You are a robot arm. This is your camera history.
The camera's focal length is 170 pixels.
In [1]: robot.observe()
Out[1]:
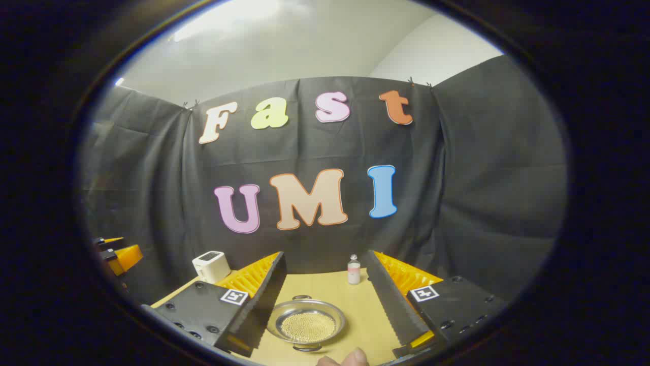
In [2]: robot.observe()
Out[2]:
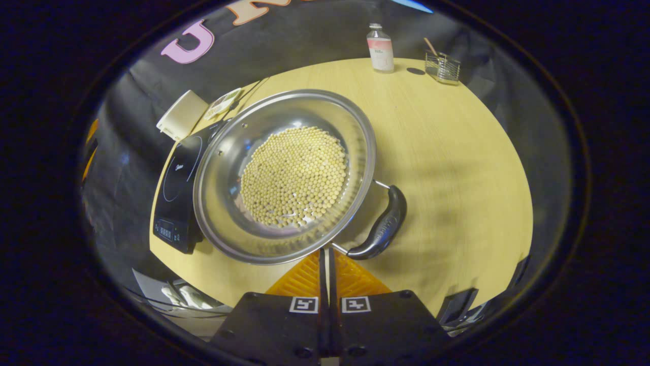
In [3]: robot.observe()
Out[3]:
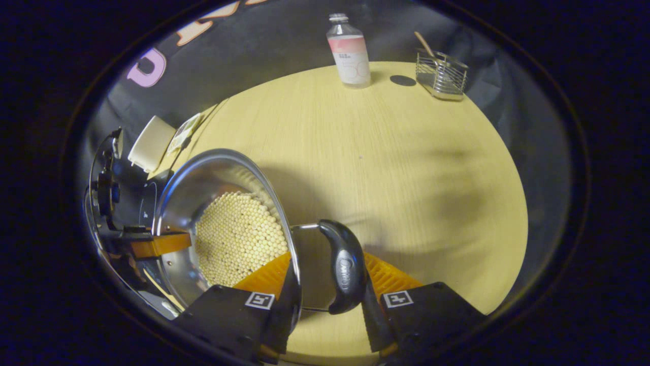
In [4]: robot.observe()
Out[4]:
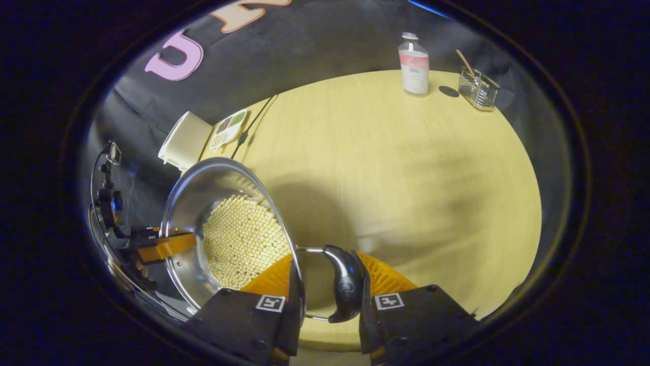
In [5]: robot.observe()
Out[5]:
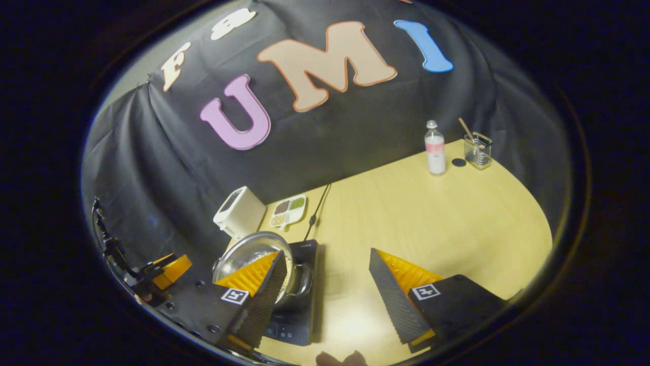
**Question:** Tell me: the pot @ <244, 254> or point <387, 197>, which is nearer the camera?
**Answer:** pot @ <244, 254>

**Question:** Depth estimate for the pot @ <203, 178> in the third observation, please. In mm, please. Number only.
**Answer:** 186

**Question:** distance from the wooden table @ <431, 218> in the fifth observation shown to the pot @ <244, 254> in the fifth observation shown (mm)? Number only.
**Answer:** 500

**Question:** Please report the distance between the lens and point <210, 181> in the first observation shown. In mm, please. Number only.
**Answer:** 759

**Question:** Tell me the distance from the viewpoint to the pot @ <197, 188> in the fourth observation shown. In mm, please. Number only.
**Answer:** 204

